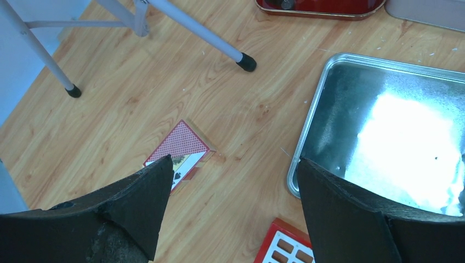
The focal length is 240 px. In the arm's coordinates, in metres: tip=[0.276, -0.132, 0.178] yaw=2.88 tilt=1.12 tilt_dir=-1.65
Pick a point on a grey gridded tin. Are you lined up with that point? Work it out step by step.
Grey gridded tin: at (383, 134)
Going straight down, the gripper lands at: (280, 172)
Gap right in the image: about 0.119 m
Gap up in the image: about 0.041 m
Image right, in the arm's axes = (cos(yaw), sin(yaw)) = (cos(2.88), sin(2.88)) = (-0.966, 0.259)
Image up, in the arm's axes = (-sin(yaw), cos(yaw)) = (-0.259, -0.966)
Move = gap right * image right + gap up * image up = 0.119 * (-0.966, 0.259) + 0.041 * (-0.259, -0.966) = (-0.126, -0.009) m
Goal = tip + move = (0.276, -0.132) + (-0.126, -0.009) = (0.150, -0.141) m
Distance to move = sqrt((-0.126)^2 + (-0.009)^2) = 0.126 m
Lined up (within 0.02 m)? 0.126 >= 0.02, so no
